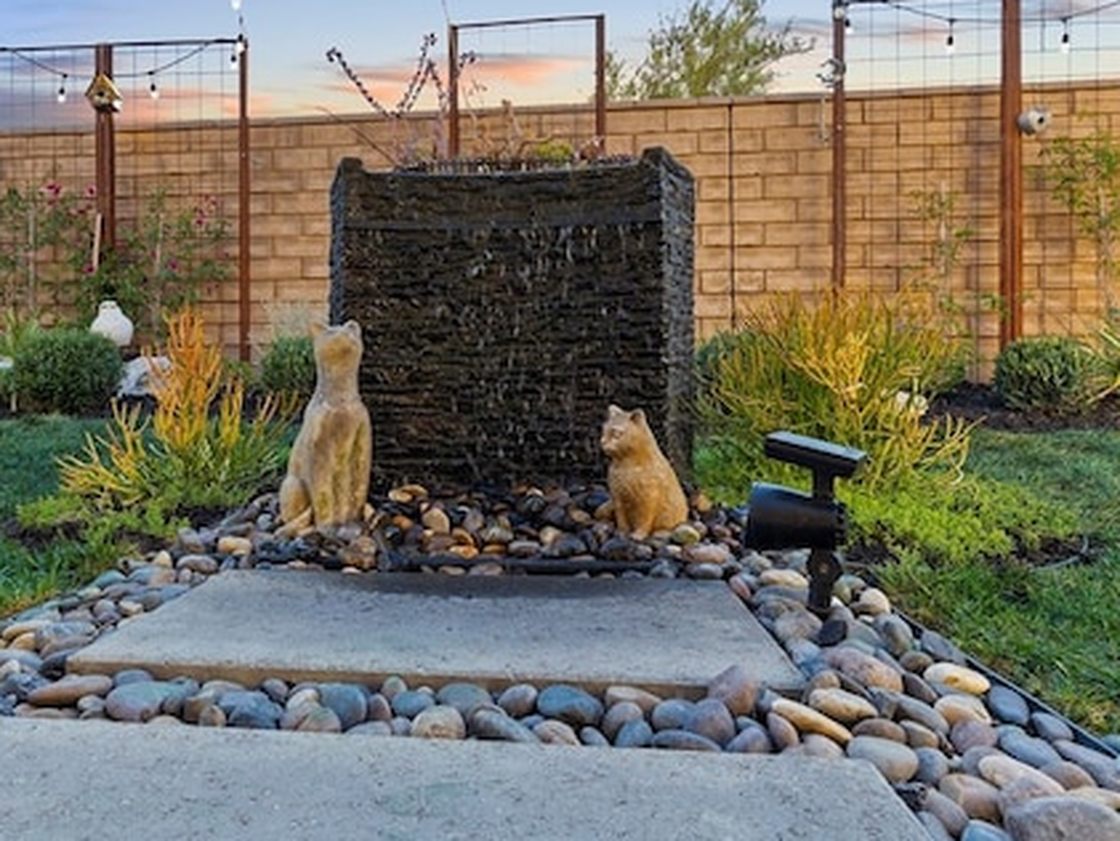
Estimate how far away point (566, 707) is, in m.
1.70
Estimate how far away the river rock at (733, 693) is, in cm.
171.7
